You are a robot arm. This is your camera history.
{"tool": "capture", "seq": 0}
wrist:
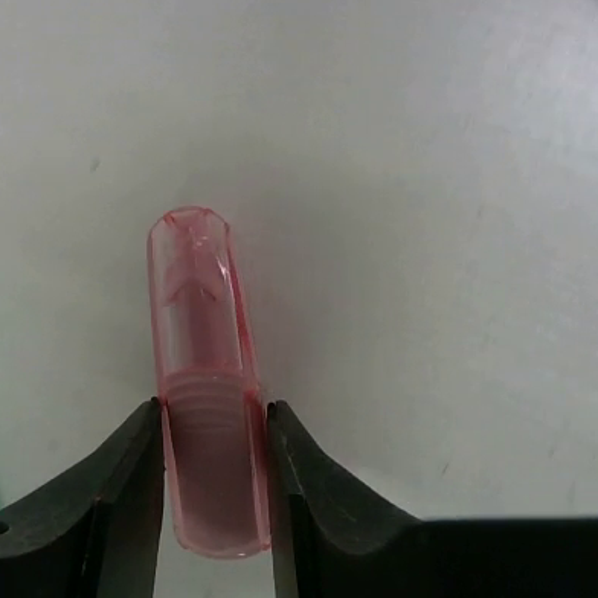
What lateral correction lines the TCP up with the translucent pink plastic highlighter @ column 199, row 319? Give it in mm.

4 mm left.

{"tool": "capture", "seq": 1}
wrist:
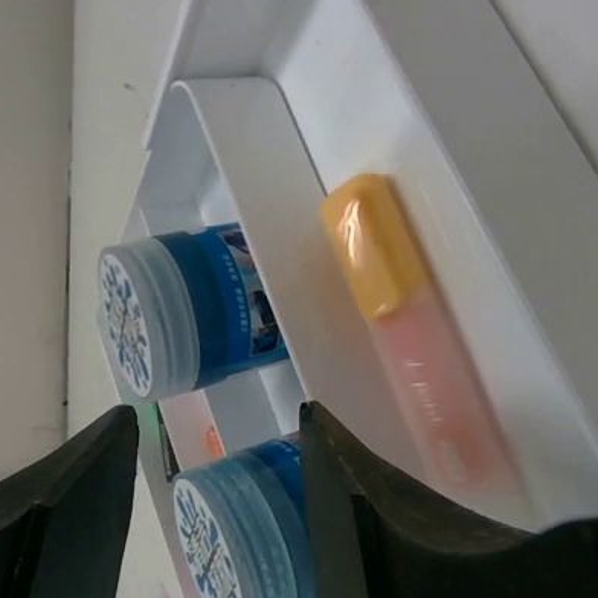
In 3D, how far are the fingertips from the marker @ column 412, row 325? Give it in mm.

77 mm.

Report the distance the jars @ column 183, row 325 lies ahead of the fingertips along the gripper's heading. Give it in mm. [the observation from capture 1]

59 mm.

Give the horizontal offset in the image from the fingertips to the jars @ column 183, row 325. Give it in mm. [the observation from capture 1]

14 mm left.

